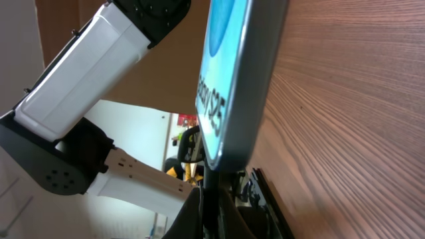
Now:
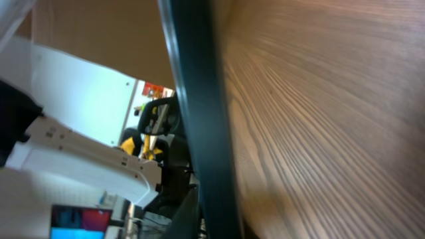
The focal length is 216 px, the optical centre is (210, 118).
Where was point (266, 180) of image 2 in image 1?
[312, 195]
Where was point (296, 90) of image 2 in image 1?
[326, 102]
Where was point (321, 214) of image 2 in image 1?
[376, 225]
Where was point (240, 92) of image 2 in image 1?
[271, 111]
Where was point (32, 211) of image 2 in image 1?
out of view
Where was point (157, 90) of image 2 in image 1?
[191, 119]
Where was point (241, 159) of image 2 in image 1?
[283, 176]
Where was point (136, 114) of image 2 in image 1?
[174, 144]
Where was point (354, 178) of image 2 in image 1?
[403, 184]
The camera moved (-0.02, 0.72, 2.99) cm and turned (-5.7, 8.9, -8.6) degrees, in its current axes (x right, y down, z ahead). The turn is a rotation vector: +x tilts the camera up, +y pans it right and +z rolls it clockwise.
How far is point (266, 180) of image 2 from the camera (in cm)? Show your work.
Match in image 1: (312, 195)
Lens distortion: small
With the camera's turn undone = (312, 195) rotated by (5.7, -8.9, 8.6) degrees = (261, 179)
Parallax in x = 261 − 266 = -5 px, too small to triangulate
Depth ≈ 35.3 cm
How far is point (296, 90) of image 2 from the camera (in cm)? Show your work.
Match in image 1: (326, 102)
Lens distortion: small
With the camera's turn undone = (326, 102) rotated by (5.7, -8.9, 8.6) degrees = (289, 96)
Parallax in x = 289 − 296 = -7 px, too small to triangulate
Depth ≈ 34.3 cm
